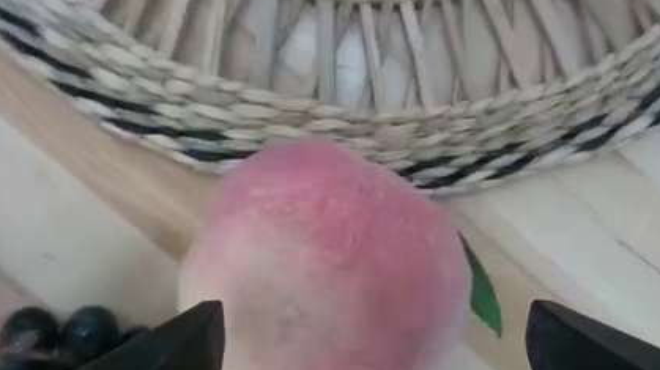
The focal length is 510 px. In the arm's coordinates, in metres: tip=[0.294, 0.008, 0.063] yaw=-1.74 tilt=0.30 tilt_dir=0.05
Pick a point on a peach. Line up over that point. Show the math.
Peach: at (325, 290)
Where the gripper would land: (375, 307)
Gap right in the picture ≈ -0.012 m
Gap up in the picture ≈ 0.004 m
Picture right, in the arm's axes = (cos(yaw), sin(yaw)) = (cos(-1.74), sin(-1.74)) = (-0.168, -0.986)
Picture up, in the arm's axes = (-sin(yaw), cos(yaw)) = (0.986, -0.168)
Move = gap right × picture right + gap up × picture up = -0.012 × (-0.168, -0.986) + 0.004 × (0.986, -0.168) = (0.006, 0.011) m
Target = tip + move = (0.294, 0.008) + (0.006, 0.011) = (0.300, 0.019) m
Distance to move = √(0.006² + 0.011²) = 0.013 m
Lined up before the move (within 0.02 m)? 0.013 < 0.02, so yes
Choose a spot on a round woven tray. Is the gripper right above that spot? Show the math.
Round woven tray: at (452, 44)
Where the gripper would land: (375, 307)
Gap right in the picture ≈ 0.026 m
Gap up in the picture ≈ 0.076 m
Picture right, in the arm's axes = (cos(yaw), sin(yaw)) = (cos(-1.74), sin(-1.74)) = (-0.168, -0.986)
Picture up, in the arm's axes = (-sin(yaw), cos(yaw)) = (0.986, -0.168)
Move = gap right × picture right + gap up × picture up = 0.026 × (-0.168, -0.986) + 0.076 × (0.986, -0.168) = (0.071, -0.038) m
Target = tip + move = (0.294, 0.008) + (0.071, -0.038) = (0.365, -0.030) m
Distance to move = √(0.071² + (-0.038)²) = 0.081 m
Lined up (within 0.02 m)? 0.081 ≥ 0.02, so no
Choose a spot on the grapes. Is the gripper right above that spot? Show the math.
Grapes: at (93, 329)
Where the gripper would land: (375, 307)
Gap right in the picture ≈ -0.087 m
Gap up in the picture ≈ -0.015 m
Picture right, in the arm's axes = (cos(yaw), sin(yaw)) = (cos(-1.74), sin(-1.74)) = (-0.168, -0.986)
Picture up, in the arm's axes = (-sin(yaw), cos(yaw)) = (0.986, -0.168)
Move = gap right × picture right + gap up × picture up = -0.087 × (-0.168, -0.986) + (-0.015) × (0.986, -0.168) = (0.000, 0.088) m
Target = tip + move = (0.294, 0.008) + (0.000, 0.088) = (0.294, 0.096) m
Distance to move = √(0.000² + 0.088²) = 0.088 m
Lined up (within 0.02 m)? 0.088 ≥ 0.02, so no
